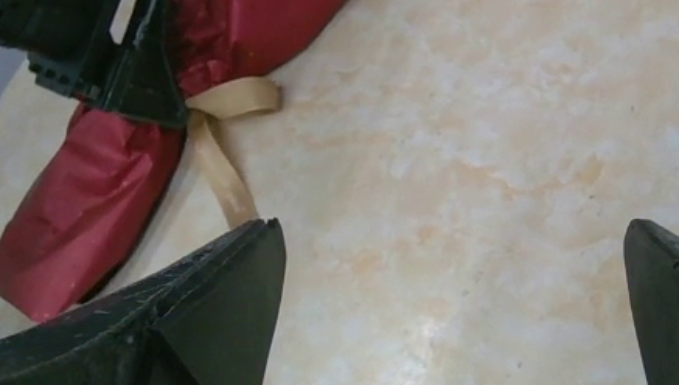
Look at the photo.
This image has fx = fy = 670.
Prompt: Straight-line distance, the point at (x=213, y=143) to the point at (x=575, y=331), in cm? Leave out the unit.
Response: 33.2

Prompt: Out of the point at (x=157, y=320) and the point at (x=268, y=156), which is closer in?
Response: point at (x=157, y=320)

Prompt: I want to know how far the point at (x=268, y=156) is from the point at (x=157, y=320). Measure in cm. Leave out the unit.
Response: 45.1

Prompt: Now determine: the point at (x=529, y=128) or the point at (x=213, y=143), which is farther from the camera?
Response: point at (x=213, y=143)

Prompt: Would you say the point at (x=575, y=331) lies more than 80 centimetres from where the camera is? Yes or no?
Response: No.

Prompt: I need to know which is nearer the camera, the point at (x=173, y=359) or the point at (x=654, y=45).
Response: point at (x=173, y=359)

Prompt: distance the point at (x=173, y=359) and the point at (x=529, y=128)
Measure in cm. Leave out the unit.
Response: 35.6

